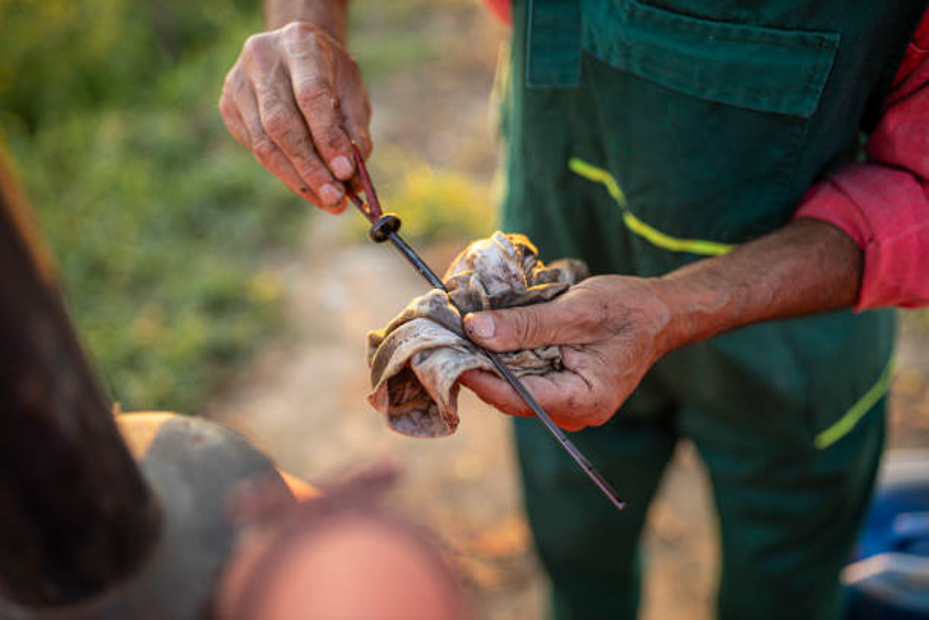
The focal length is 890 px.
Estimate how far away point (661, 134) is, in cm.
81.9
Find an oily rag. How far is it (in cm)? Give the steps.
Pixel: (442, 342)
Opposite edges: (380, 411), (538, 256)
Size in the image = sqrt((538 - 380)^2 + (411 - 256)^2) = 221 px
Actual size ≈ 18.0 cm
Distance from the camera = focal length * actual size / size in the image = 890 * 18.0 / 221 = 72.5 cm
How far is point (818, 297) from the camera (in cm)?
78.4
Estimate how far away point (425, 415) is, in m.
0.73
